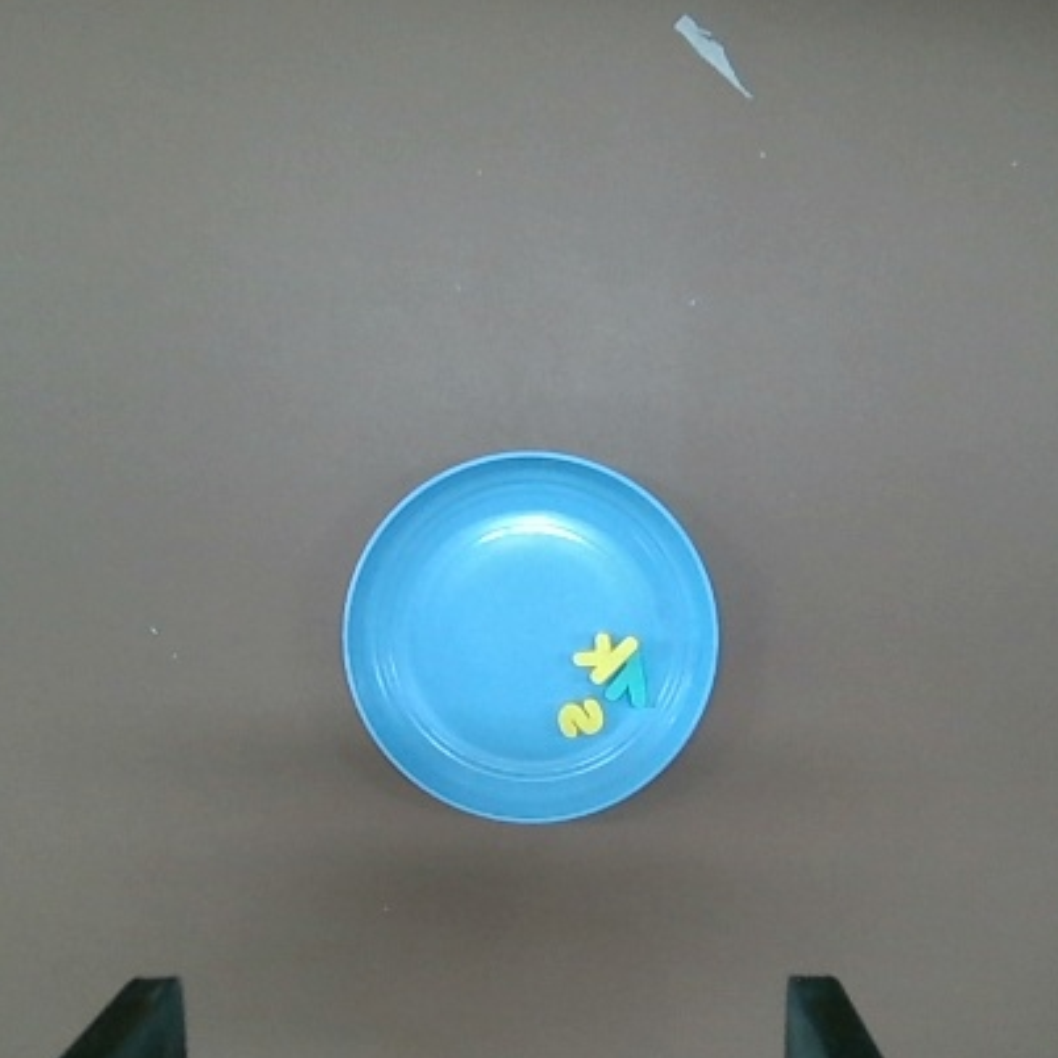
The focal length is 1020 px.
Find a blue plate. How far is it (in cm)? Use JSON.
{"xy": [519, 556], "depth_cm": 55.1}
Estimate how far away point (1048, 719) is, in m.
0.567
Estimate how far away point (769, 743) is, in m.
0.568
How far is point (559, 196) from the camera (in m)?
0.537
